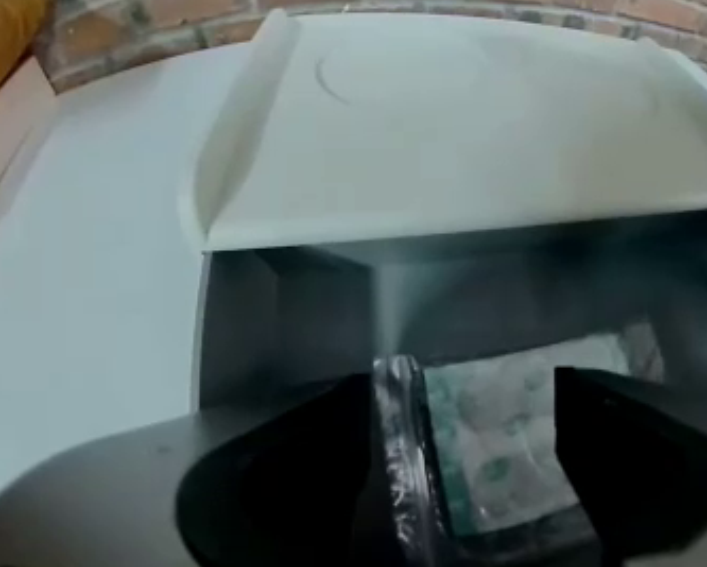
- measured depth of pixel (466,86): 11 centimeters
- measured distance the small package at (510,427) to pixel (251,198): 12 centimeters
